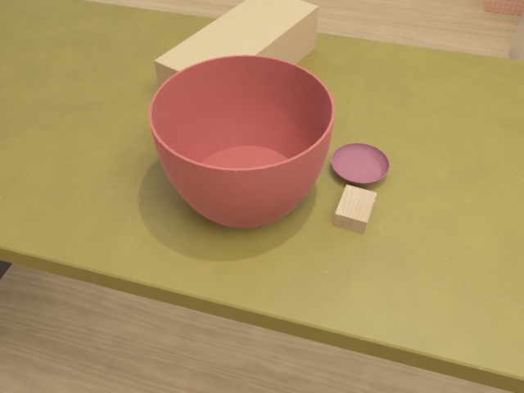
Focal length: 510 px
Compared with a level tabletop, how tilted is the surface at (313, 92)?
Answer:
88°
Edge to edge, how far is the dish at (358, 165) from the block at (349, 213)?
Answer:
0.012 m
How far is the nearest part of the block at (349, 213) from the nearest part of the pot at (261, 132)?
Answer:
0.035 m
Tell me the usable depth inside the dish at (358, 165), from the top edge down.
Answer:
0.010 m
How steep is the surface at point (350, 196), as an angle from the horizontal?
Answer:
0°
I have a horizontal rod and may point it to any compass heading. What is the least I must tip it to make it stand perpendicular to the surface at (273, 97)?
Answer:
9°
